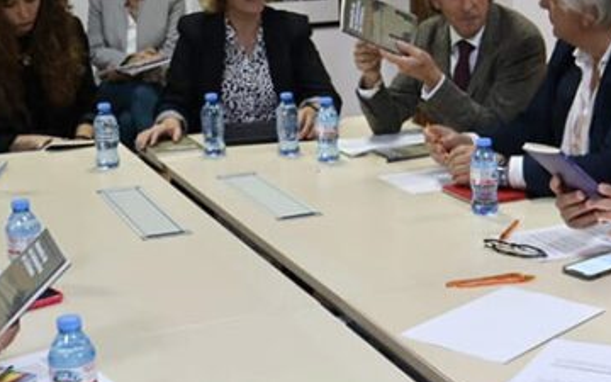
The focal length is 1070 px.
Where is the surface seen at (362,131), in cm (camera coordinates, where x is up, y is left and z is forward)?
(21, -20, 384)

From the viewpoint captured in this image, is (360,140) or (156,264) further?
(360,140)

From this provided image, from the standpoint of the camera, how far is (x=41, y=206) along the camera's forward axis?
2.95 metres

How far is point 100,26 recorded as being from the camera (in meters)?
5.26

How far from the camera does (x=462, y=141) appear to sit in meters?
2.97

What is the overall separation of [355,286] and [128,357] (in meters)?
0.51

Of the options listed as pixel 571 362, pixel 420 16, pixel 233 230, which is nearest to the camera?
pixel 571 362

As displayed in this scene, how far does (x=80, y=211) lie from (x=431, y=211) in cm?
94

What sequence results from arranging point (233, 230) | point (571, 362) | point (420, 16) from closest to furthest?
point (571, 362) → point (233, 230) → point (420, 16)

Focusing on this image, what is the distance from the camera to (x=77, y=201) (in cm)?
301

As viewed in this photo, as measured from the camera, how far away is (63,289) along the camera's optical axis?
2250mm

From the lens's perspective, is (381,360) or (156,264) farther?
(156,264)

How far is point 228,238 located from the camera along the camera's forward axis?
8.45 feet

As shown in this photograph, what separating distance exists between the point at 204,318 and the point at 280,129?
1.50m

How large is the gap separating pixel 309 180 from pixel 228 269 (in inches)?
31.8

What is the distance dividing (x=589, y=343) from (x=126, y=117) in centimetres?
312

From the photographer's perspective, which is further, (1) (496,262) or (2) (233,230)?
(2) (233,230)

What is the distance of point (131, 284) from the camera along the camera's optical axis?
7.43 ft

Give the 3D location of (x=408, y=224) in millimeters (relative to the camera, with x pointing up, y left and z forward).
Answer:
(-82, -249, 2595)

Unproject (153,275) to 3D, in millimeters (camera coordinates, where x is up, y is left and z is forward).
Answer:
(-182, 325, 2319)

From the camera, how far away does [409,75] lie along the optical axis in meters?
3.49

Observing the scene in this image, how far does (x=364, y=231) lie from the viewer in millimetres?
2554

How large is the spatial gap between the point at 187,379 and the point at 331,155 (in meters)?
1.64
